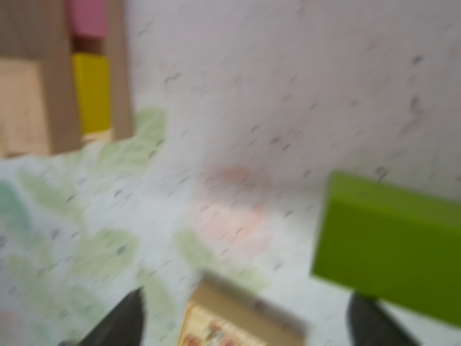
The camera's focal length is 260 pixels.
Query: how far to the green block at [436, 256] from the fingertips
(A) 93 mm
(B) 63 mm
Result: B
